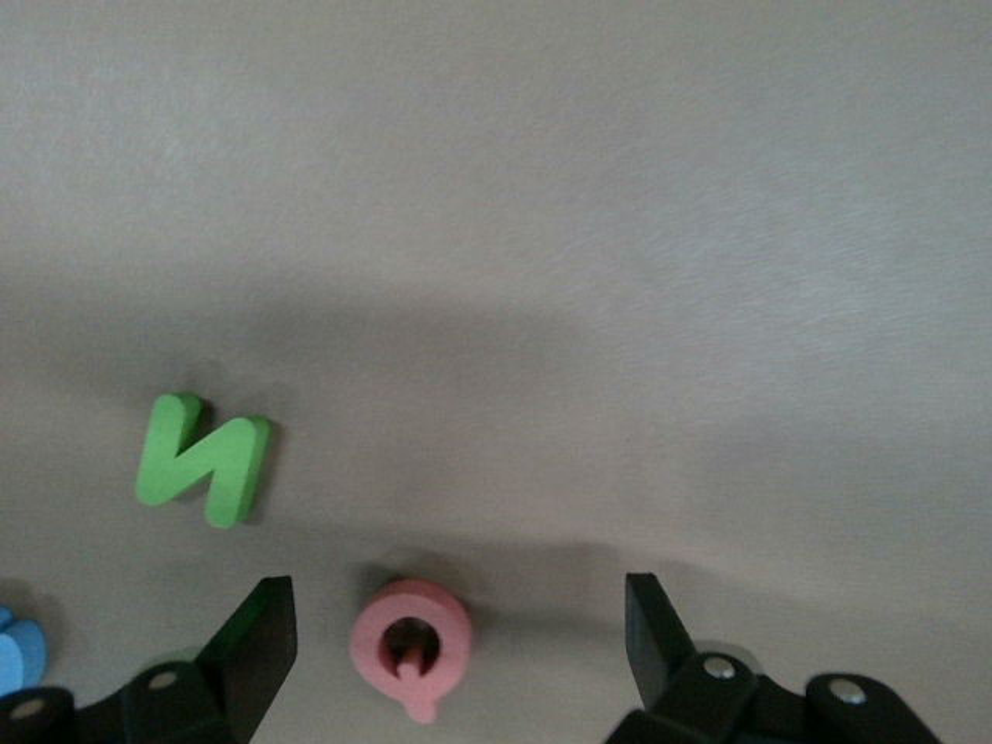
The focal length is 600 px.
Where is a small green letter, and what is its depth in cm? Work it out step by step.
Position in the image: (228, 456)
Endpoints: (144, 444), (258, 475)
Apparent size = sqrt((258 - 144)^2 + (475 - 444)^2) = 118 px
Real size: about 3.2 cm
Depth = focal length * real size / apparent size = 600 * 3.2 / 118 = 16.3 cm
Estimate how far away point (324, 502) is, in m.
0.169
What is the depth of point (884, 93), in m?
0.150
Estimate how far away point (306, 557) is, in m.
0.172
